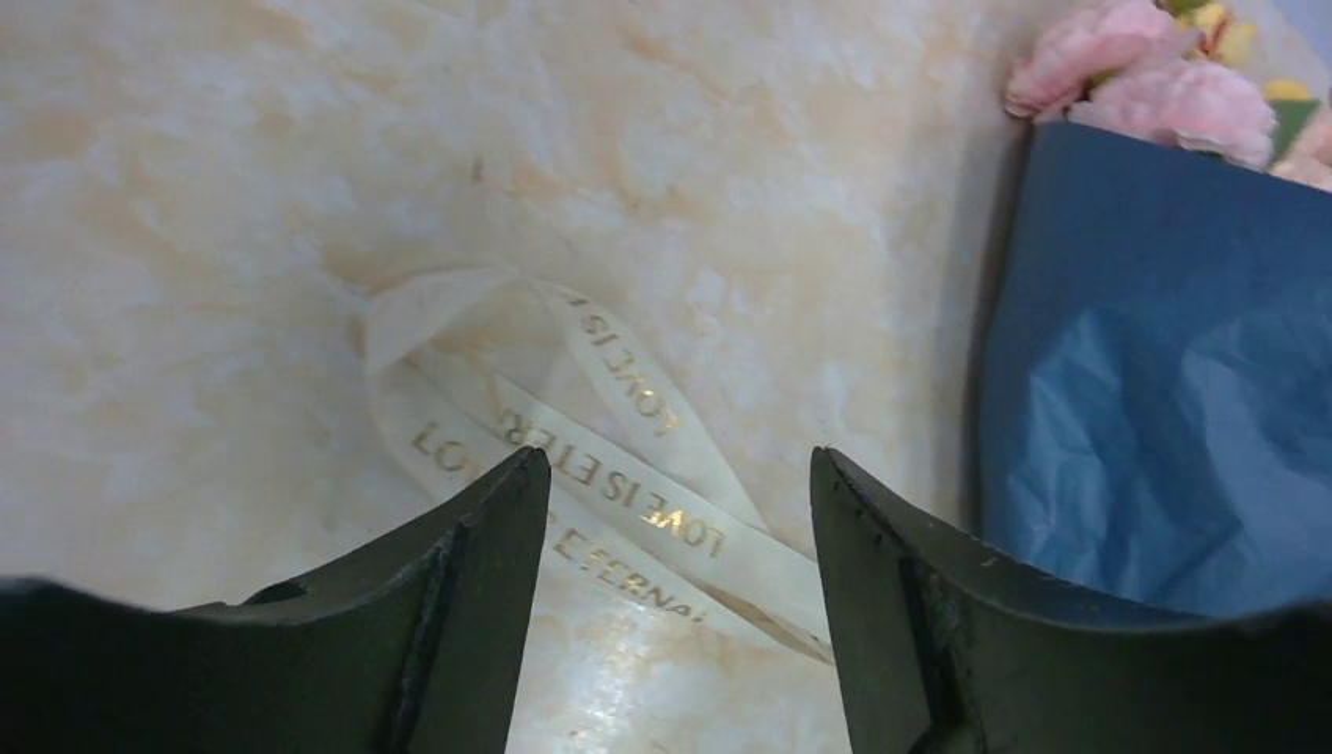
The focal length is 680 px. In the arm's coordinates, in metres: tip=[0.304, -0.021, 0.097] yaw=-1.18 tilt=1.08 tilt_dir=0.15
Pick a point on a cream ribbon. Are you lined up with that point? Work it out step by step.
Cream ribbon: pixel (658, 533)
Going straight down, the gripper lands at: (576, 471)
Gap right in the image ≈ 0.030 m
Gap up in the image ≈ -0.020 m
Image right, in the arm's axes = (cos(yaw), sin(yaw)) = (cos(-1.18), sin(-1.18)) = (0.381, -0.925)
Image up, in the arm's axes = (-sin(yaw), cos(yaw)) = (0.925, 0.381)
Move = gap right · image right + gap up · image up = 0.030 · (0.381, -0.925) + (-0.020) · (0.925, 0.381) = (-0.007, -0.035) m
New position = tip + move = (0.304, -0.021) + (-0.007, -0.035) = (0.297, -0.056) m
Distance to move = √((-0.007)² + (-0.035)²) = 0.036 m
Lined up (within 0.02 m)? 0.036 ≥ 0.02, so no
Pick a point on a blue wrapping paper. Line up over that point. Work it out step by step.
Blue wrapping paper: pixel (1158, 362)
Going straight down, the gripper lands at: (576, 471)
Gap right in the image ≈ 0.170 m
Gap up in the image ≈ 0.035 m
Image right, in the arm's axes = (cos(yaw), sin(yaw)) = (cos(-1.18), sin(-1.18)) = (0.381, -0.925)
Image up, in the arm's axes = (-sin(yaw), cos(yaw)) = (0.925, 0.381)
Move = gap right · image right + gap up · image up = 0.170 · (0.381, -0.925) + 0.035 · (0.925, 0.381) = (0.097, -0.144) m
New position = tip + move = (0.304, -0.021) + (0.097, -0.144) = (0.401, -0.165) m
Distance to move = √(0.097² + (-0.144)²) = 0.174 m
Lined up to begin with (within 0.02 m)? 0.174 ≥ 0.02, so no
